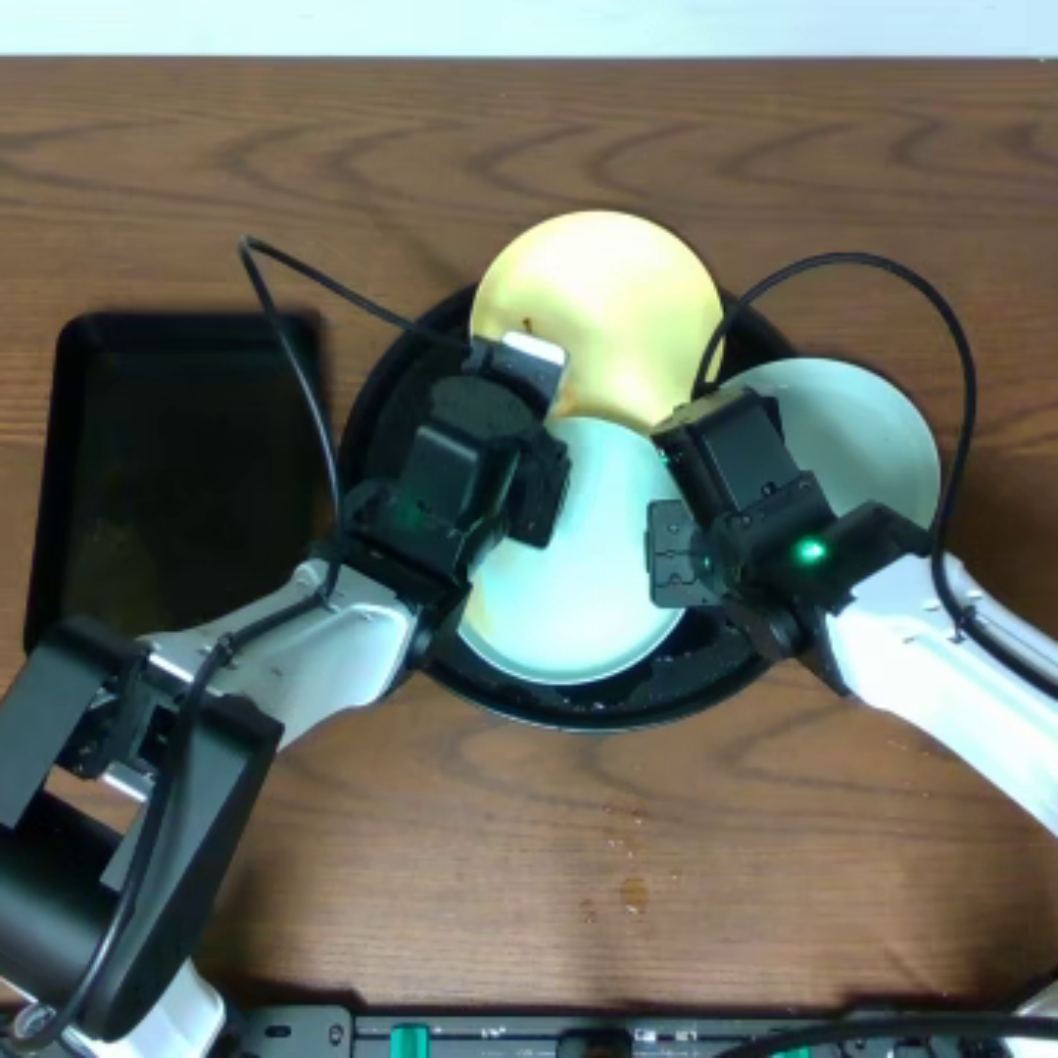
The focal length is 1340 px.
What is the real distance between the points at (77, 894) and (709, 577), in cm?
40.4
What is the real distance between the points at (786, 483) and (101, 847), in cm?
36.8
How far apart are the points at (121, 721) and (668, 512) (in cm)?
38.0
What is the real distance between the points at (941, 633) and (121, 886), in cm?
33.5
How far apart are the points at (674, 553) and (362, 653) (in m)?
0.243
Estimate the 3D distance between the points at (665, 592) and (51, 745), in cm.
41.2
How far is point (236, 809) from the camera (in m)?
0.475
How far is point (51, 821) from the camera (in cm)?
47.8
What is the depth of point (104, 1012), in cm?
45.1
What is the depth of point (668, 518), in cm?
78.9
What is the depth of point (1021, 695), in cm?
51.3
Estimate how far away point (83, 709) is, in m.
0.473
